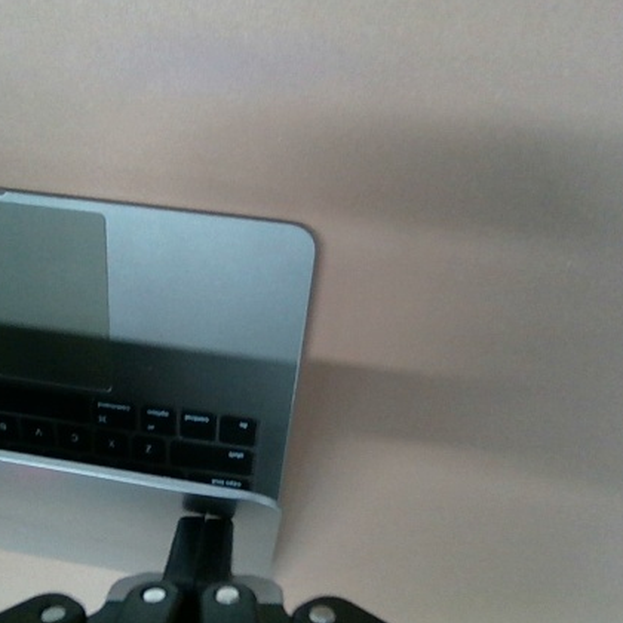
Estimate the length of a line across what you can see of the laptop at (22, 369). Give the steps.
Physical size ≈ 13.4 cm
Endpoints: (1, 546), (43, 194)
Apparent size = √((43 − 1)² + (546 − 194)²) = 354 px
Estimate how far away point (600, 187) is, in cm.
20.6
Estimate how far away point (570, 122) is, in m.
0.198
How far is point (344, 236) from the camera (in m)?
0.227
